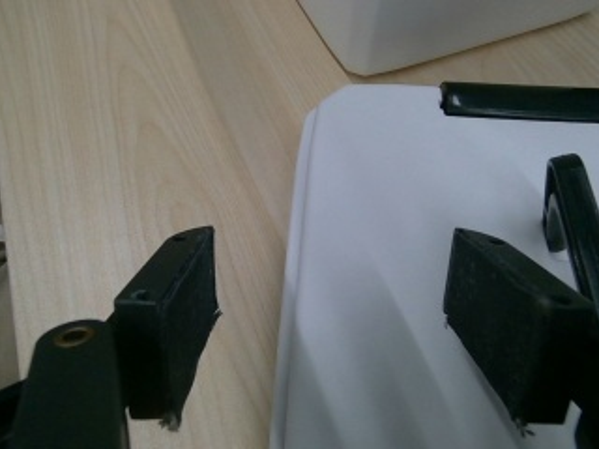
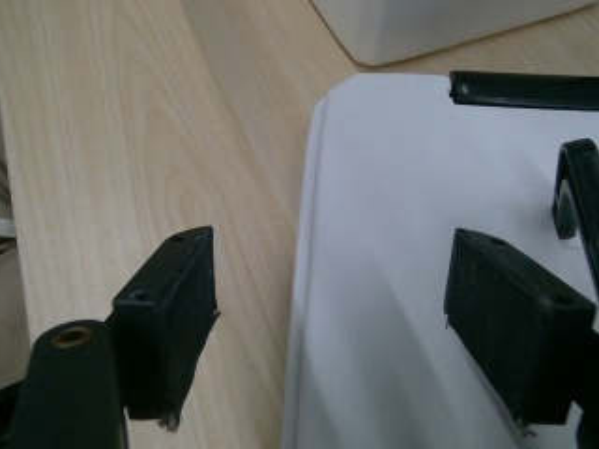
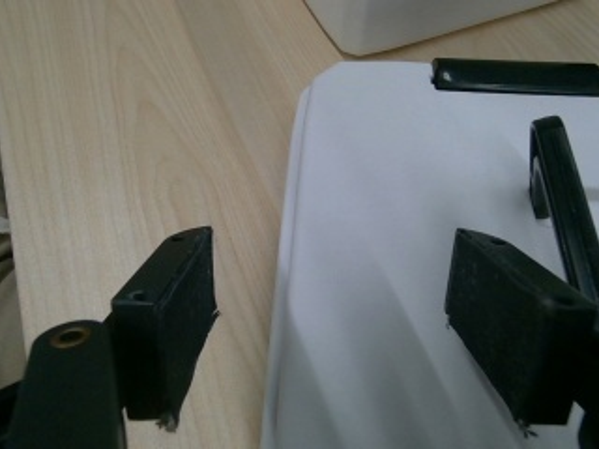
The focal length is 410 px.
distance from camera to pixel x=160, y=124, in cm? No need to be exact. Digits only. 19
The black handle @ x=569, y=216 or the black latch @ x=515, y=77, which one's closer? black handle
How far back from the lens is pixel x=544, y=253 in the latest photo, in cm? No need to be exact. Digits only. 12
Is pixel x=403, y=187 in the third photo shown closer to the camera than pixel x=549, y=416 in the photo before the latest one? no
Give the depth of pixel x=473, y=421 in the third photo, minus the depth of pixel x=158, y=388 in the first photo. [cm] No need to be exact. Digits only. 4
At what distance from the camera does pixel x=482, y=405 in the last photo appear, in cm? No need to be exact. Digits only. 11
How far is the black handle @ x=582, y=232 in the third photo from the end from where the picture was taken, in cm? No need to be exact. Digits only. 9
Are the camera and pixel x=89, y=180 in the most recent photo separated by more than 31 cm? no
